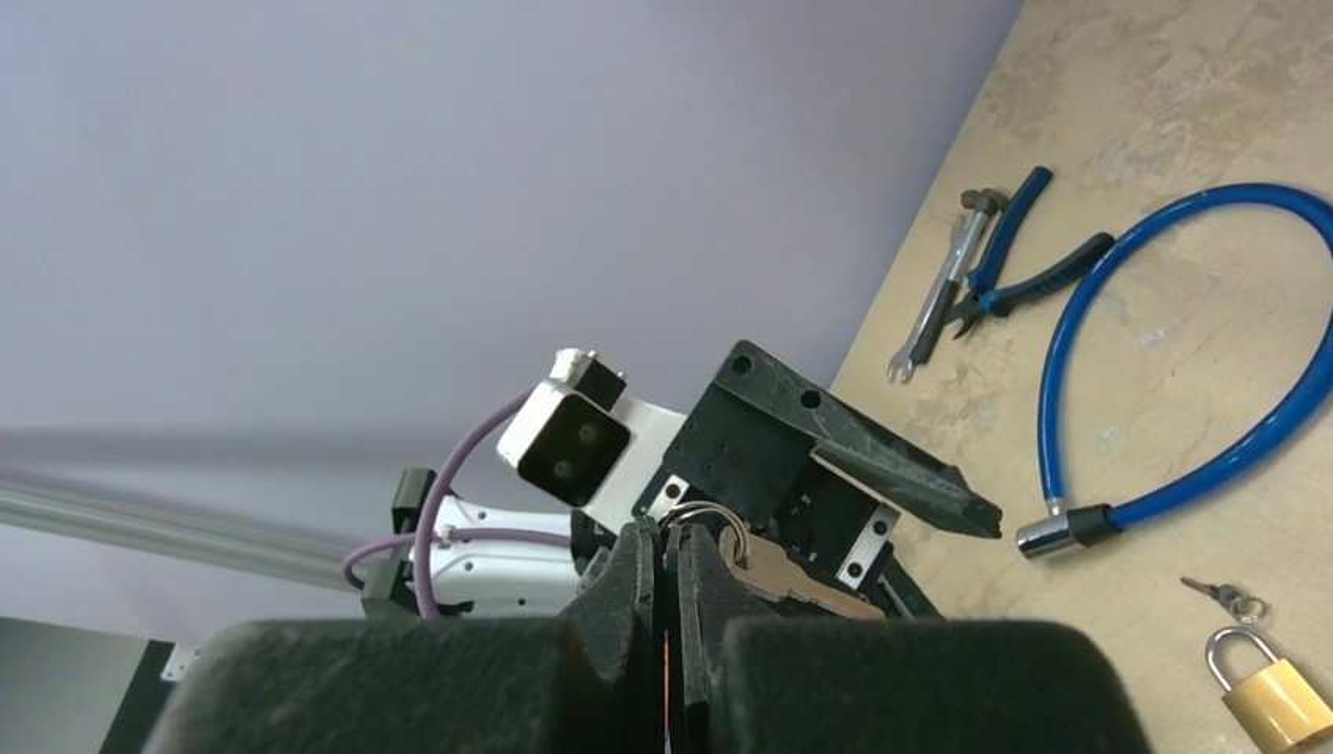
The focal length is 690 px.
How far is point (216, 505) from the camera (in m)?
0.74
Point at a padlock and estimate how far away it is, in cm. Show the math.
Location: (1285, 715)
Opposite edges: (1234, 714), (1291, 664)
Size in the image = √((1291 - 1234)² + (714 - 664)²) = 76 px
Real size ≈ 3.5 cm
Depth = focal length · real size / size in the image = 690 · 3.5 / 76 = 31.8 cm
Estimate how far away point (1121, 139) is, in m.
0.50
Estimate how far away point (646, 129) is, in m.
0.66
